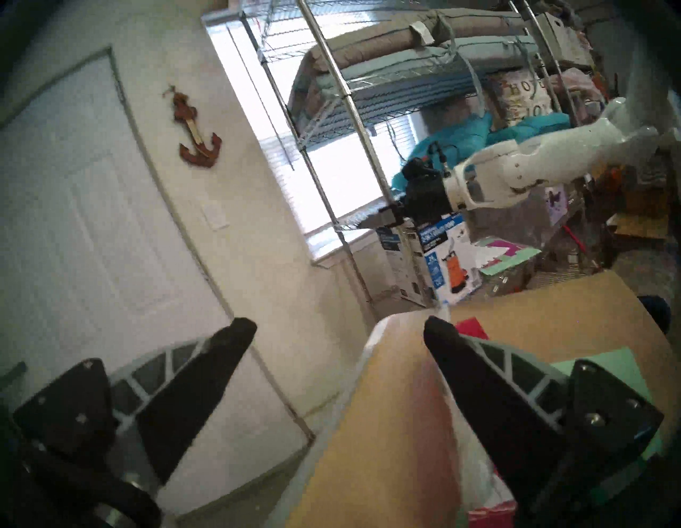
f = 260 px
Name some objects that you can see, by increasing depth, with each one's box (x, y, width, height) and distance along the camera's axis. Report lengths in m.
- folded mattress pad: [289, 8, 236, 107]; 0.678 m
- folded mattress pad: [293, 36, 245, 101]; 0.723 m
- blue and white box: [376, 214, 106, 92]; 0.825 m
- metal wire shelf: [300, 61, 202, 87]; 0.827 m
- green paper sheet: [476, 237, 65, 39]; 0.897 m
- wooden anchor decoration: [164, 86, 58, 82]; 0.919 m
- metal wire shelf: [249, 10, 146, 52]; 0.923 m
- teal pillow: [487, 113, 83, 33]; 0.942 m
- white light switch: [201, 201, 28, 30]; 0.962 m
- teal pillow: [391, 112, 101, 80]; 0.992 m
- white printed pillow: [488, 69, 66, 57]; 0.994 m
- window: [209, 13, 206, 246]; 1.235 m

